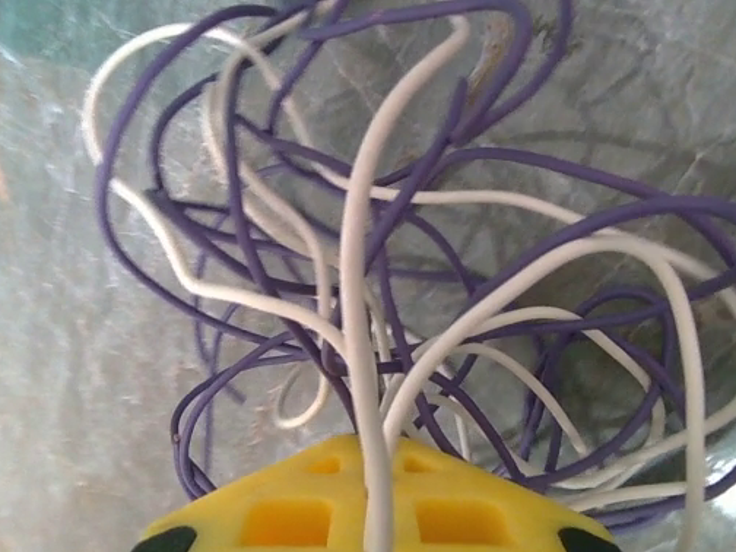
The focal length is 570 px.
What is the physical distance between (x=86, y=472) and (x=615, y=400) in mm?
260

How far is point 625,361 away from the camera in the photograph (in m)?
0.095

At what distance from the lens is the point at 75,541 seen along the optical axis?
0.320 metres

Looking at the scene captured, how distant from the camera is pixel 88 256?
0.686 ft

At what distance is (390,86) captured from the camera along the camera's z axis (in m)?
0.109

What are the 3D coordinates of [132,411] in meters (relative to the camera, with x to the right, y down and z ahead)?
(-0.092, 0.052, 0.225)

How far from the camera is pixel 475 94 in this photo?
0.325 ft

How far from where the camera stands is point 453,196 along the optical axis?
107 millimetres

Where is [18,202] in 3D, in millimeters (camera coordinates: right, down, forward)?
(-144, -30, 233)

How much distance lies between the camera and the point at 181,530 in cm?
6.5

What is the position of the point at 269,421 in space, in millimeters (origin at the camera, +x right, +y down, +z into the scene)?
(-29, 42, 170)

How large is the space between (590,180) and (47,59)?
17.9 cm

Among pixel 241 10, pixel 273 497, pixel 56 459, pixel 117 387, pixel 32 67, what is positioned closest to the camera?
pixel 273 497

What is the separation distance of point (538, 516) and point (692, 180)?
5.3 centimetres

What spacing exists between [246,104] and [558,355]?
90 mm

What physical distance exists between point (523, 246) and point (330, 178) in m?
0.043

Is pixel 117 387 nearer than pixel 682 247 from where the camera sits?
No

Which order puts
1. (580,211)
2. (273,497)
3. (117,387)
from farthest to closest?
(117,387) → (580,211) → (273,497)

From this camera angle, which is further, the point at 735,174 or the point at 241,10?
the point at 241,10

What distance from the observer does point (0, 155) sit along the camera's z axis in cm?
22.9

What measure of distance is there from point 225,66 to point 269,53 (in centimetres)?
1.0

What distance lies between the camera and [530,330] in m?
0.099

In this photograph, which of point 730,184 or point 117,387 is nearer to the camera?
point 730,184
